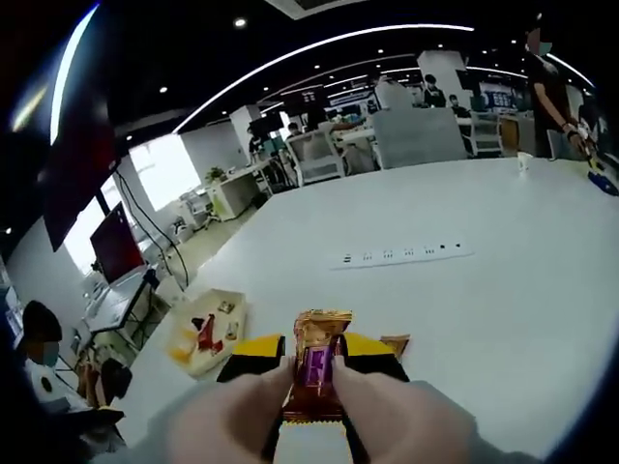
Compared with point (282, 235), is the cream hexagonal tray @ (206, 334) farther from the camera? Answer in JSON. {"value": false}
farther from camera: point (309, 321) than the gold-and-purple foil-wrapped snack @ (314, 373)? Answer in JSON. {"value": true}
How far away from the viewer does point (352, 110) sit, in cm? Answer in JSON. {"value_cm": 523.8}
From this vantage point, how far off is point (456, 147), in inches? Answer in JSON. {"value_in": 28.3}
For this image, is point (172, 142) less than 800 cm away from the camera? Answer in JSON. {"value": true}
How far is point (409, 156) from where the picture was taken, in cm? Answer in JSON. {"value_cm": 81.1}
